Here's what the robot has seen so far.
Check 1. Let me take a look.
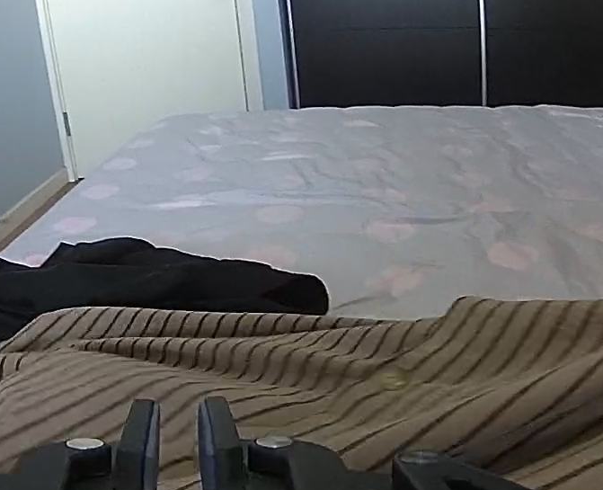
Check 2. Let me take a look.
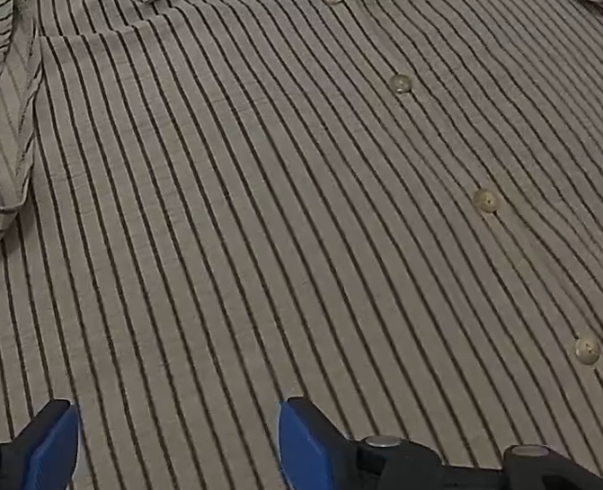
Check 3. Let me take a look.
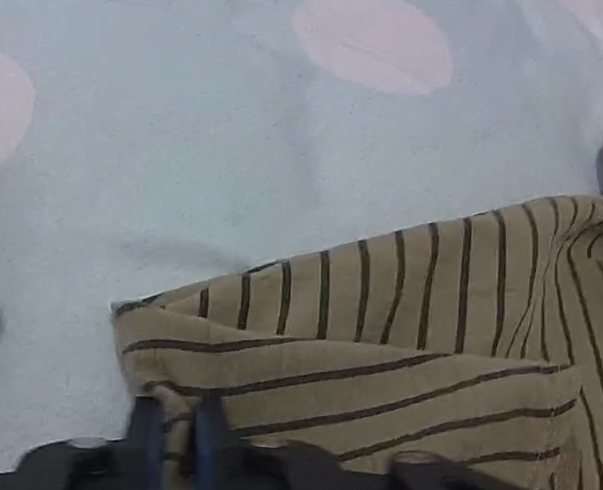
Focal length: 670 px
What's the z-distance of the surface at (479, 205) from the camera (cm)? approximately 23.7cm
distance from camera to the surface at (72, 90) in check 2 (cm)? approximately 40.6cm
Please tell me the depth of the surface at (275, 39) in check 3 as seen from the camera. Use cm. approximately 25.1cm
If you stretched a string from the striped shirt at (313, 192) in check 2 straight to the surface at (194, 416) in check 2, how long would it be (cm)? approximately 13.7cm
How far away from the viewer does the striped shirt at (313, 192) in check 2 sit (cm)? approximately 36.4cm
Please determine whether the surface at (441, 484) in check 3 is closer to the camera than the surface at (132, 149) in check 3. yes
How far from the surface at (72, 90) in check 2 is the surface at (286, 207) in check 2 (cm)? approximately 16.5cm
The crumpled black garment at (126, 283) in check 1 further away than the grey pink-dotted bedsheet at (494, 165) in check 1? no
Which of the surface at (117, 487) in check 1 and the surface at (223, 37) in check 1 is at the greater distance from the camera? the surface at (223, 37) in check 1
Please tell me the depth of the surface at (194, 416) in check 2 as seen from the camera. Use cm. approximately 29.5cm
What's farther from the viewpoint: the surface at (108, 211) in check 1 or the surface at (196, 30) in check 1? the surface at (196, 30) in check 1
